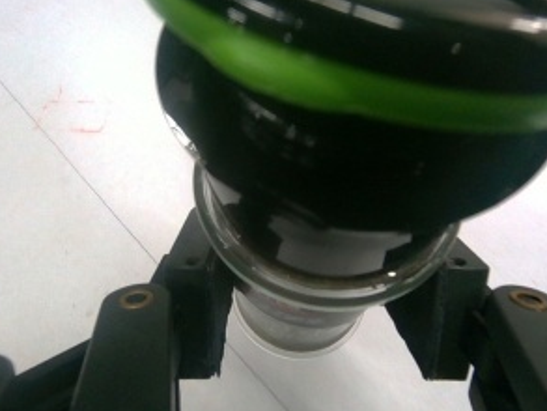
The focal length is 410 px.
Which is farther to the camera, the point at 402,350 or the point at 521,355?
the point at 402,350

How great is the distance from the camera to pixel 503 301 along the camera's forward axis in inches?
2.62

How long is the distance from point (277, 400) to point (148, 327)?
11.8cm

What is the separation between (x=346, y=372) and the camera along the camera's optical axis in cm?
16.2

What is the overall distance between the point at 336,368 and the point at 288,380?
20 millimetres

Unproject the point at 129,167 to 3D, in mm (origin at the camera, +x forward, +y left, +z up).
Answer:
(220, 78, 21)

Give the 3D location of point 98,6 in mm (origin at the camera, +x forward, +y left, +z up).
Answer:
(294, 128, 145)

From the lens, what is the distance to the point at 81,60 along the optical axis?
265 millimetres

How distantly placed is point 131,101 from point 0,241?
105mm

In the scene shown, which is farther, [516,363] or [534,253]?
[534,253]

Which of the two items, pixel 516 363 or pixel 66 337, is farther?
pixel 66 337

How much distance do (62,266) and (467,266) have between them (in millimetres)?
182

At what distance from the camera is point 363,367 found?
16.3 centimetres

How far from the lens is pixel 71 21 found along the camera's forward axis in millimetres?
287

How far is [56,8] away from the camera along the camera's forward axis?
0.295 meters

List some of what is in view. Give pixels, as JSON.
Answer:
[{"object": "clear glass jar", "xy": [314, 292]}]

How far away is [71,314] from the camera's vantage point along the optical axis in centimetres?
18.1

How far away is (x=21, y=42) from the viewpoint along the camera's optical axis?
27.8 centimetres
